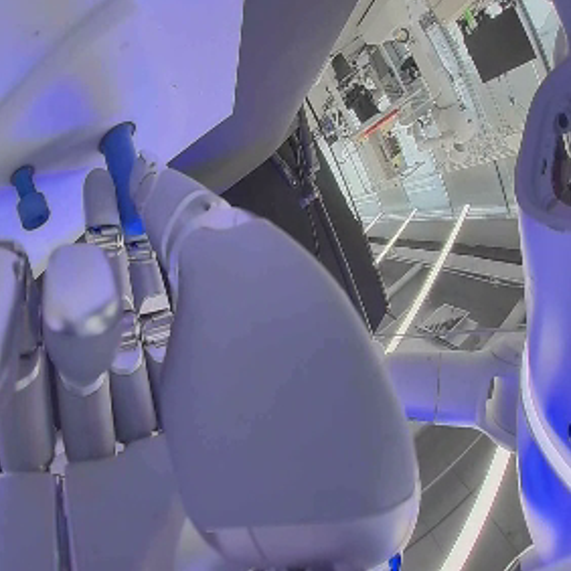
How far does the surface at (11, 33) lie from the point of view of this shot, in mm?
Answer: Roughly 33 millimeters.
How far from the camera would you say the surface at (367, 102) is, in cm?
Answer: Around 282.5 centimeters.
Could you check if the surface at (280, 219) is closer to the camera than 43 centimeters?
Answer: No.
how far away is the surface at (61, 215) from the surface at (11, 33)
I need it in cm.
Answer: I'd say 12.6 centimeters.
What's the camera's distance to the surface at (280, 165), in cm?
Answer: Its depth is about 67.8 centimeters.
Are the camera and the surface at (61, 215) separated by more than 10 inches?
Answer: No.
